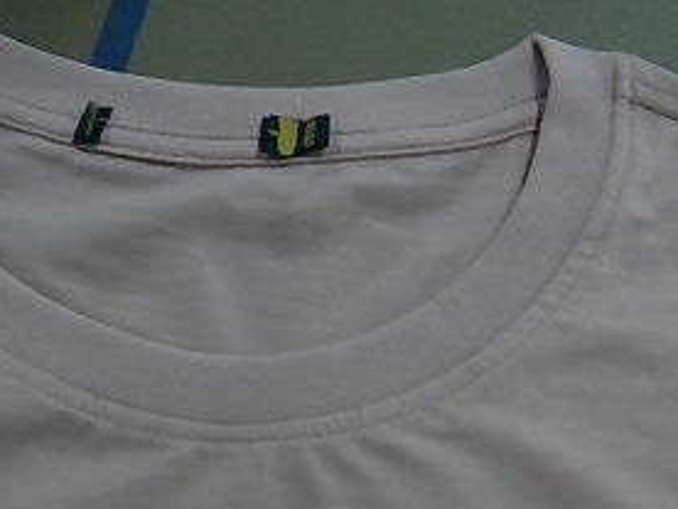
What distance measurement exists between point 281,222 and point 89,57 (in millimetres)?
72

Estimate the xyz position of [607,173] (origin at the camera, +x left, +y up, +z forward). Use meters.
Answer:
(-0.062, 0.019, 0.272)

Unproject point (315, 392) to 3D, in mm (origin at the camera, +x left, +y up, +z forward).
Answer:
(5, -30, 247)

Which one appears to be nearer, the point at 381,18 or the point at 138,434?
the point at 138,434

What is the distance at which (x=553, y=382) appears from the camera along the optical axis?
9.76 inches

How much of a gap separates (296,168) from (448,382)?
0.211 feet

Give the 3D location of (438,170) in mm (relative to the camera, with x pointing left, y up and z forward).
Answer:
(-23, 20, 273)

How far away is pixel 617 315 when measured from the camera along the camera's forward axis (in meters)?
0.26

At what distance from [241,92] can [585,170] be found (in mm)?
85

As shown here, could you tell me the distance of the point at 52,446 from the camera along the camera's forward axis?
24.1cm

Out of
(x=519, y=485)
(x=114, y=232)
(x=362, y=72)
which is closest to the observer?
(x=519, y=485)

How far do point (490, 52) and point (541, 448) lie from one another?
0.341ft

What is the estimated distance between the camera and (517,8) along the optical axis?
29.7 cm

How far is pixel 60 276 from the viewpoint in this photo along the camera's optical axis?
0.855ft

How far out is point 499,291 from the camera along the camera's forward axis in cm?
25.8

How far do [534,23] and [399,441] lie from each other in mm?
117

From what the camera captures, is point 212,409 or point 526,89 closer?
point 212,409

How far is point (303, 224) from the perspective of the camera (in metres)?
0.27

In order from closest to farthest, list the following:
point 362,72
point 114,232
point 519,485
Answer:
point 519,485
point 114,232
point 362,72

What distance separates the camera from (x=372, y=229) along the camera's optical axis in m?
0.27

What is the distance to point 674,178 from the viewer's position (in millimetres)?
272

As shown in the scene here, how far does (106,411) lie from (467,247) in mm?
90

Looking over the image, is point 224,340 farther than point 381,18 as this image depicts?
No
